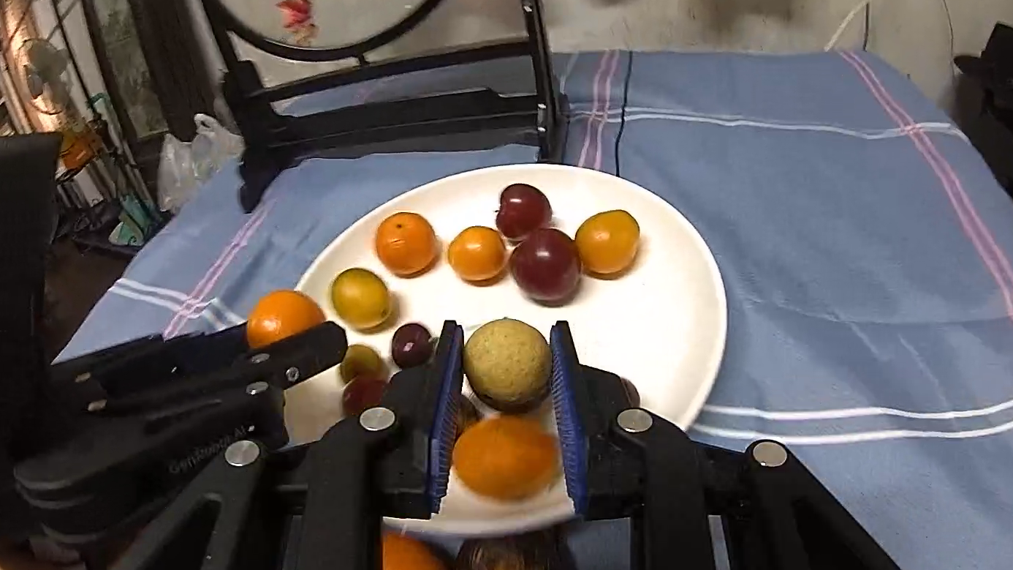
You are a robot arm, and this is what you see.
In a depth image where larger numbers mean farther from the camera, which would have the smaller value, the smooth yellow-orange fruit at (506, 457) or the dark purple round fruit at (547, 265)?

The smooth yellow-orange fruit

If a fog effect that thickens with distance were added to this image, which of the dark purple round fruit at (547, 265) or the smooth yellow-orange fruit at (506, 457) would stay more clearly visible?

The smooth yellow-orange fruit

